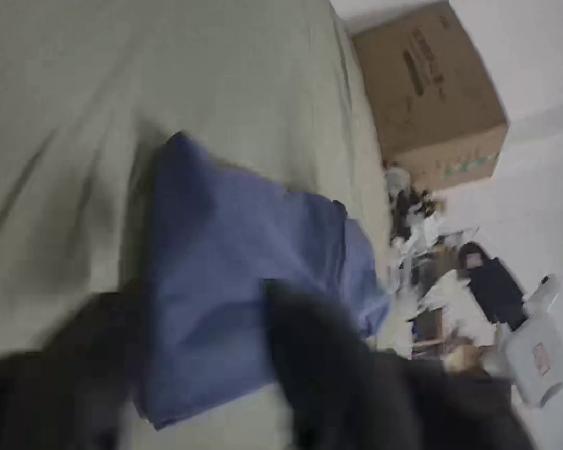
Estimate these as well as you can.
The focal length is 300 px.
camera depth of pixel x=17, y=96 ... 8 cm
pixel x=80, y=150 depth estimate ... 11 cm
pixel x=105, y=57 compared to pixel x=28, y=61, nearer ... Pixel x=28, y=61
